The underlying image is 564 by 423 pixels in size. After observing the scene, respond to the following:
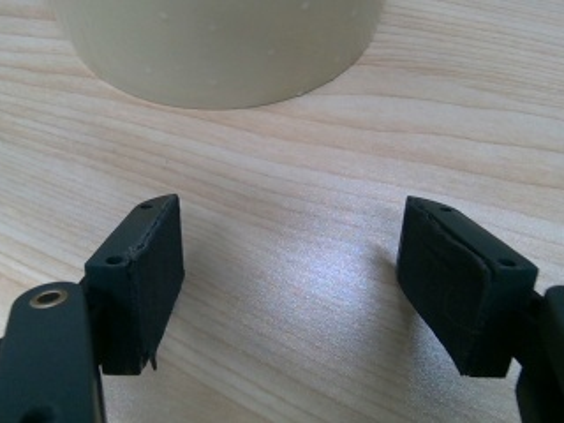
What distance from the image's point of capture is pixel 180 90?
12.7 centimetres

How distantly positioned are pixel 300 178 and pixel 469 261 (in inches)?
2.45

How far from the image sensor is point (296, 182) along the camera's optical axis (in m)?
0.121

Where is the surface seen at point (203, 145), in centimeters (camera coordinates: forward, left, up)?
(12.7, 2.6, 2.2)

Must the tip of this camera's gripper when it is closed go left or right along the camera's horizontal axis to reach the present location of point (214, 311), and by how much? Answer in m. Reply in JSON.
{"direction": "left", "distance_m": 0.020}

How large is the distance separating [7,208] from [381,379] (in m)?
0.116

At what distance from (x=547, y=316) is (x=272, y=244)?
66mm

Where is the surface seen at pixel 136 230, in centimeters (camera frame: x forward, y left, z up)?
(7.3, 2.8, -0.4)

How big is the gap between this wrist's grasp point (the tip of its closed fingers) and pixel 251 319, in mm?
27

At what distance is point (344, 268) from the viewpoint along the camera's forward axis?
0.108 meters

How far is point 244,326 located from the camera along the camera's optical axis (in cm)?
9.9

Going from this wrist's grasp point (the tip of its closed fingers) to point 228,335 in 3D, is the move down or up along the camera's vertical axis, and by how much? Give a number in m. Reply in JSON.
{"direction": "down", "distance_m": 0.025}

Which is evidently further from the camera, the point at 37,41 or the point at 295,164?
the point at 37,41

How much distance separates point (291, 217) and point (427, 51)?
94mm

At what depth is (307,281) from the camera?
0.347ft

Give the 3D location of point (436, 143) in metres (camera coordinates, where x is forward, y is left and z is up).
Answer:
(0.132, -0.052, 0.023)

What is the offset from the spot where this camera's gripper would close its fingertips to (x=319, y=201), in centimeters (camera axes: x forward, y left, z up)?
(0.6, -0.9, 0.9)

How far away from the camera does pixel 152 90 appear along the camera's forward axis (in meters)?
0.129

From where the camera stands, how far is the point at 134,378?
9.1 centimetres

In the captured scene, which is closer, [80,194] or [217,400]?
[217,400]

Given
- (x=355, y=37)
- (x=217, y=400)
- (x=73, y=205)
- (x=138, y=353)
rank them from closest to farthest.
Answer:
(x=138, y=353)
(x=217, y=400)
(x=73, y=205)
(x=355, y=37)

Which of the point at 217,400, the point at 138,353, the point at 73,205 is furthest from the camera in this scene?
the point at 73,205

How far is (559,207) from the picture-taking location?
4.82 inches

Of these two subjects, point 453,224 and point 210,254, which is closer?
point 453,224

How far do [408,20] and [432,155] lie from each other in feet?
0.234

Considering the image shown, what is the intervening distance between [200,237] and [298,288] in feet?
0.104

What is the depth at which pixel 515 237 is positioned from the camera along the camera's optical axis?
11.6 centimetres
